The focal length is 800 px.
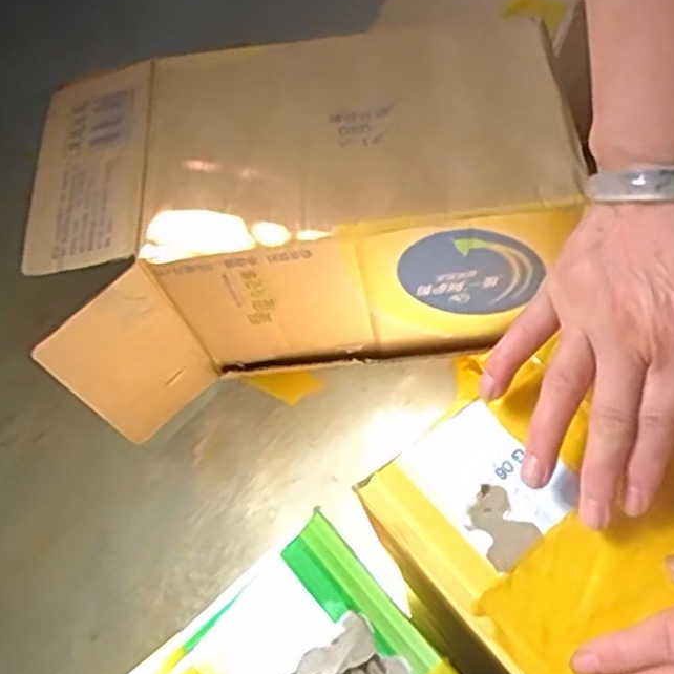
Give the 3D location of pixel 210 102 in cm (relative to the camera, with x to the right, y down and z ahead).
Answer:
(-10.1, -18.9, 64.2)

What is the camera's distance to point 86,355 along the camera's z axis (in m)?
0.616

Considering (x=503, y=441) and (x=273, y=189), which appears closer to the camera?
(x=503, y=441)

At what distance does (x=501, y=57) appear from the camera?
620 mm

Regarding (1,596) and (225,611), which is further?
(1,596)

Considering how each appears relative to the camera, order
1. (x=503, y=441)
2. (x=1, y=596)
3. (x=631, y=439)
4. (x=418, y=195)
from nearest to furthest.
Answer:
(x=631, y=439)
(x=503, y=441)
(x=418, y=195)
(x=1, y=596)

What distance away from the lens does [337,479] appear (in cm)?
73.3

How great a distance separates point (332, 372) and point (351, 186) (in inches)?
9.05

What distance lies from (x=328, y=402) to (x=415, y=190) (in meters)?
0.258

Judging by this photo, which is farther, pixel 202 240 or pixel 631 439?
pixel 202 240

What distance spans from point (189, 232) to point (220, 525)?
0.919 ft

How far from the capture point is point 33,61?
3.688 feet

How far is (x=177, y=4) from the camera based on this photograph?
46.49 inches

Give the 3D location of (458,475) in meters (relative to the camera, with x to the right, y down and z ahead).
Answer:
(0.056, 0.063, 0.368)

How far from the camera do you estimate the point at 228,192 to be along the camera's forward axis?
1.983 ft

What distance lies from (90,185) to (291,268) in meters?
0.173

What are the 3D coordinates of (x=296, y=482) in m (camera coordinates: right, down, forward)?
(-0.035, 0.130, 0.736)

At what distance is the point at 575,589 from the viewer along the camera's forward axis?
0.339 m

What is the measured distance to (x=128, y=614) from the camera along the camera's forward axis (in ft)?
2.330

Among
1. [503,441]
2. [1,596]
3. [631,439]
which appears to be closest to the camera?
[631,439]

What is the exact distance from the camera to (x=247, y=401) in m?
0.773

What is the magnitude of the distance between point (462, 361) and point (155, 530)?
31.4cm

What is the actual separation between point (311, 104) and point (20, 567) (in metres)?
0.476
